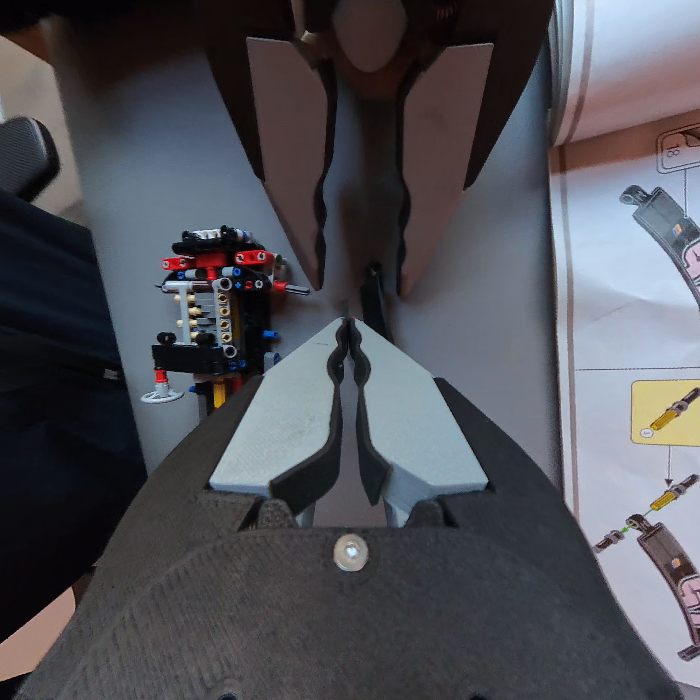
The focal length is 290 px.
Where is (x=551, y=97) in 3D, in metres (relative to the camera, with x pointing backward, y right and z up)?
(-0.134, 0.092, 0.115)

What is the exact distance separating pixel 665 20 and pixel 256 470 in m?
0.180

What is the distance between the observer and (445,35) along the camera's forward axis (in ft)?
0.294

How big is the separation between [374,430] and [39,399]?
0.869 feet

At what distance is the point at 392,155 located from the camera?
164mm

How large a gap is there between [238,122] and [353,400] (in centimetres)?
14.9

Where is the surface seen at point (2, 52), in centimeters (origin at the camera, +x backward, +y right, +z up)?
(-137.3, -162.5, 139.1)

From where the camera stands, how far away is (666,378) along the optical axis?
0.418 feet

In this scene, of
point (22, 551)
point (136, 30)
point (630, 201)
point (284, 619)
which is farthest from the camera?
point (136, 30)

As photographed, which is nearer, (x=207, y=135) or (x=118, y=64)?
(x=207, y=135)

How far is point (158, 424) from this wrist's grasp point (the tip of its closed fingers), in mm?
224

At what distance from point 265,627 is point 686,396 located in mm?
178

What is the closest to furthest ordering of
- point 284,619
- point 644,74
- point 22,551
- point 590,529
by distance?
point 284,619
point 644,74
point 590,529
point 22,551

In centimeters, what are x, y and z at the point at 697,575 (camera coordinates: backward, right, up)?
(-13.3, 15.7, -10.2)

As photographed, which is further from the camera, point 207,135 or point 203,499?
point 207,135

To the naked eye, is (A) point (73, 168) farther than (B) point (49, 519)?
Yes

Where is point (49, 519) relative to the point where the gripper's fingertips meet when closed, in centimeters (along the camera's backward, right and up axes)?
(-5.2, -20.9, -13.2)

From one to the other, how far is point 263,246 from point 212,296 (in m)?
0.047

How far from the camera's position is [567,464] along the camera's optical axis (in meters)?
0.147

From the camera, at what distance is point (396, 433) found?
0.077m

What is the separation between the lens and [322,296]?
0.190 metres

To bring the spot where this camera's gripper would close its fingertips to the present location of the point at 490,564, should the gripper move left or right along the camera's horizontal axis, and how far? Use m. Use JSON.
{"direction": "right", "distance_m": 0.024}

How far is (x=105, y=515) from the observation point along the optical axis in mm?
244

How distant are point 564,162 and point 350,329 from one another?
4.84 inches

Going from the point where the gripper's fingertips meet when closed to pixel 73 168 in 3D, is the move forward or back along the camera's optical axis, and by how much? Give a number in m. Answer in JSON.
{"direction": "forward", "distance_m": 1.079}

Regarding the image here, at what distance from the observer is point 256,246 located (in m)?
0.192

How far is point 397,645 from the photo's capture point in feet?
0.132
